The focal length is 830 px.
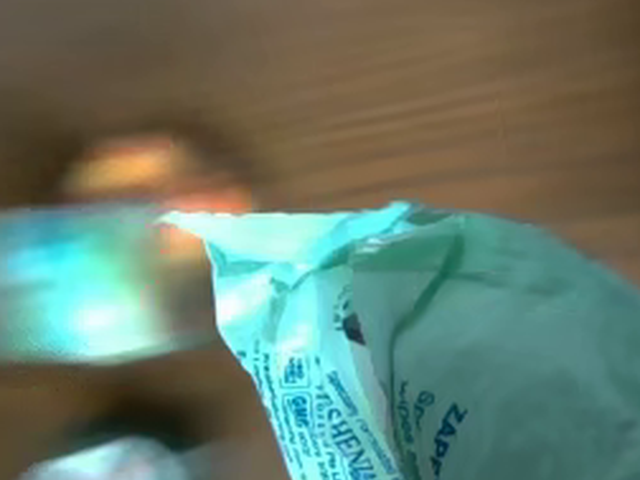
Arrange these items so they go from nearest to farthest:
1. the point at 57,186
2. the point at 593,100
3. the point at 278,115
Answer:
the point at 593,100
the point at 278,115
the point at 57,186

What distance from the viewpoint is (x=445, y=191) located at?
0.293 m

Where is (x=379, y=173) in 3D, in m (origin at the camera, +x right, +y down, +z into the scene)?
(0.023, -0.024, 0.307)

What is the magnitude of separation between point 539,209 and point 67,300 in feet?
0.523

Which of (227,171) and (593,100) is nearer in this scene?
(593,100)

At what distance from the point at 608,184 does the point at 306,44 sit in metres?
0.131

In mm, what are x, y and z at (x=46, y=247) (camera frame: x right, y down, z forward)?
(-88, 3, 297)

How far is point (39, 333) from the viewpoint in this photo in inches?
11.65

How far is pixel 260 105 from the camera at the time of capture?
335 mm

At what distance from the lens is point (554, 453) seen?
0.075 metres

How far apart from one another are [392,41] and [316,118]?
0.134 feet

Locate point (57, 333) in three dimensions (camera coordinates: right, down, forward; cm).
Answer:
(-8.4, 3.2, 29.3)

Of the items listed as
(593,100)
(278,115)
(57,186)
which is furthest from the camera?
(57,186)

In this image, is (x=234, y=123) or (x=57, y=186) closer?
(x=234, y=123)

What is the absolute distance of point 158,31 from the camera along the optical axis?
1.194ft

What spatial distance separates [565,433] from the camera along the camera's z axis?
0.076 meters

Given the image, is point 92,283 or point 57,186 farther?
point 57,186

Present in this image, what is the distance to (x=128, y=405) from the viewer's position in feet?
1.146

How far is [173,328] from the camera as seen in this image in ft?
1.073

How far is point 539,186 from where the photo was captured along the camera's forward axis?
0.907 feet

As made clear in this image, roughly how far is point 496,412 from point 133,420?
0.287 meters

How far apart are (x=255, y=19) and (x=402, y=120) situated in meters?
0.079
